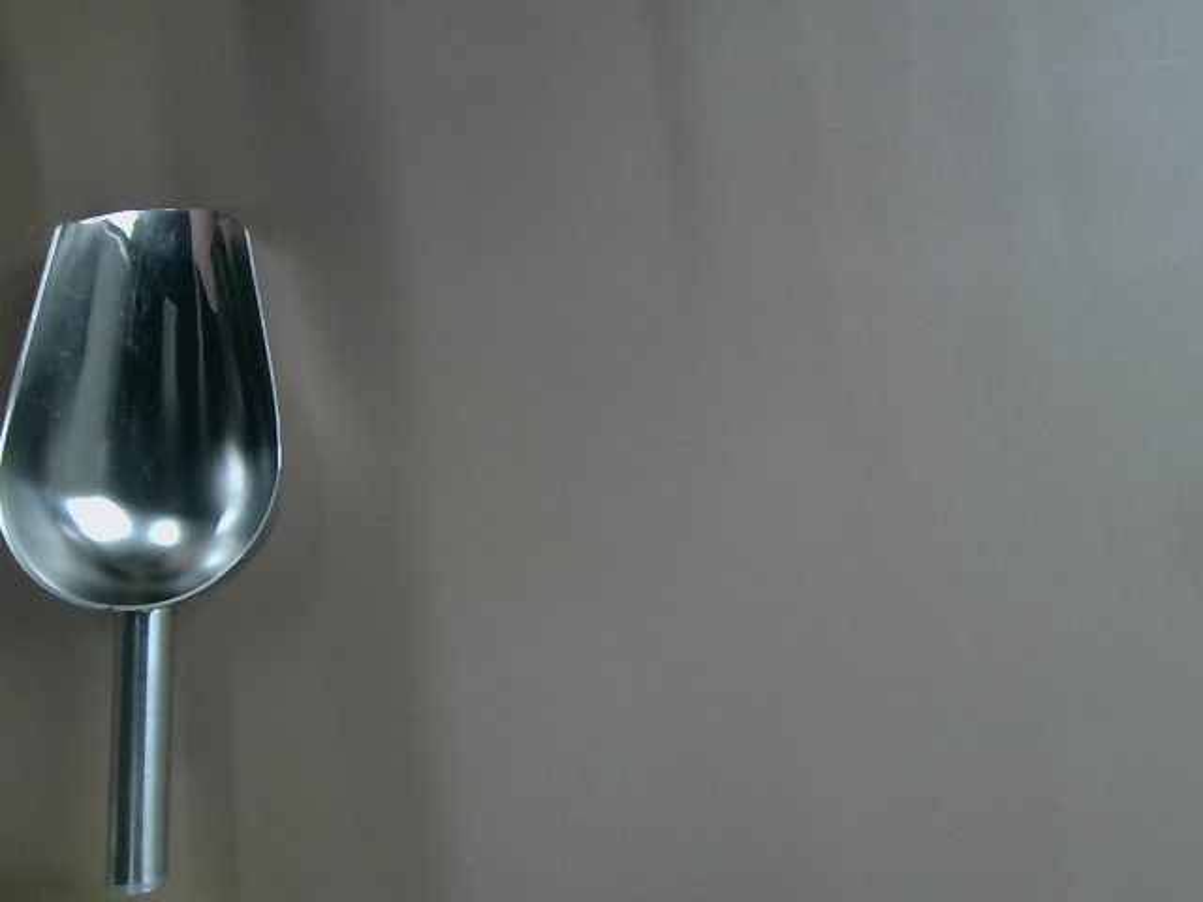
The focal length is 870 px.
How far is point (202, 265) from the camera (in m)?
0.32
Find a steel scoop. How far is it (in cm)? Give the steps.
Position in the image: (141, 412)
Edges: (10, 551), (250, 551)
Size in pixels = 250 − 10 = 240 px
Real size ≈ 8.0 cm
Depth = focal length × real size ÷ size in pixels = 870 × 8.0 ÷ 240 = 29.0 cm
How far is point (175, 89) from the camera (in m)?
0.33
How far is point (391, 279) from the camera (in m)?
0.34
